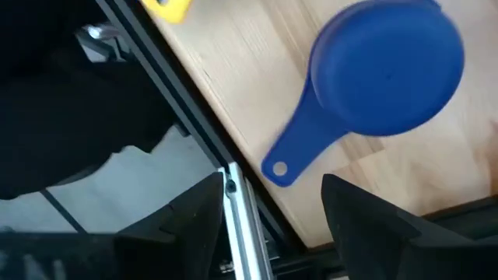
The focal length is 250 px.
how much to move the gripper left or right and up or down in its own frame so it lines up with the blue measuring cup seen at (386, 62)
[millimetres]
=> right by 52; up by 48
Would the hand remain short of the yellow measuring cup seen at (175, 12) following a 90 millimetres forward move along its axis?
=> No
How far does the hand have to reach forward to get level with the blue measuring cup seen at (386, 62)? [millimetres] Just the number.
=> 21
